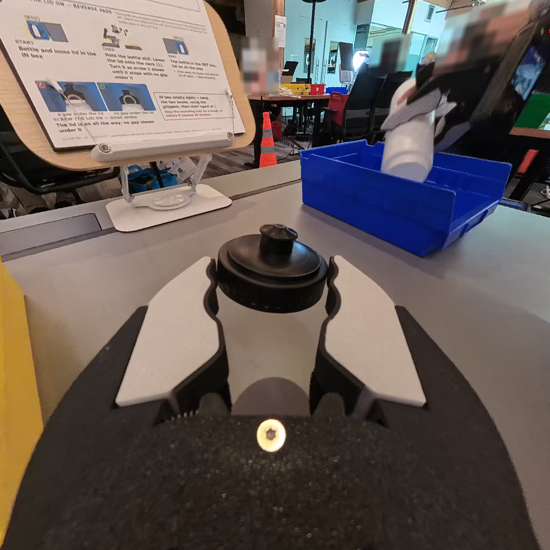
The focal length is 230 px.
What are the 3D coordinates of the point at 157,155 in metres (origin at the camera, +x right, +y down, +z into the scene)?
(-0.177, -0.180, 0.347)

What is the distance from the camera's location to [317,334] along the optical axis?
0.778ft

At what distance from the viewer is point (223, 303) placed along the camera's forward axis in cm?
26.9

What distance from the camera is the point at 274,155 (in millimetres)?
1955

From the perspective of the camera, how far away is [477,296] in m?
0.281

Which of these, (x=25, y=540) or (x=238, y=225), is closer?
(x=25, y=540)

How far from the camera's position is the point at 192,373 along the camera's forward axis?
0.215 feet

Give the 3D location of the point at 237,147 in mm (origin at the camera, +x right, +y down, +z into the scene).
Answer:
(-69, -236, 427)

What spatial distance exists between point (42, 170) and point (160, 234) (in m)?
1.414

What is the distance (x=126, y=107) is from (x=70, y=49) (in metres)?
0.077

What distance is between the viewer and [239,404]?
18.4 cm

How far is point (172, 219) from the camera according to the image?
1.410 feet

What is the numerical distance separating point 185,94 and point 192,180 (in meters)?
0.174

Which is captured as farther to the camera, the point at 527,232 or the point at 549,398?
the point at 527,232

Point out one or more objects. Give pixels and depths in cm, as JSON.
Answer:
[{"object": "blue bin", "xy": [383, 202], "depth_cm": 34.9}, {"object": "white paper sheet", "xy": [119, 68], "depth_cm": 32.1}, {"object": "lid", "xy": [271, 275], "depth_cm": 11.5}, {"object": "table", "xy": [446, 312], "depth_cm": 26.1}]

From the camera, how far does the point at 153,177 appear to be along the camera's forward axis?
192.1cm

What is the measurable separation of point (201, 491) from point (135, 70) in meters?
0.481

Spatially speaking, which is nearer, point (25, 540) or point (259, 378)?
point (25, 540)
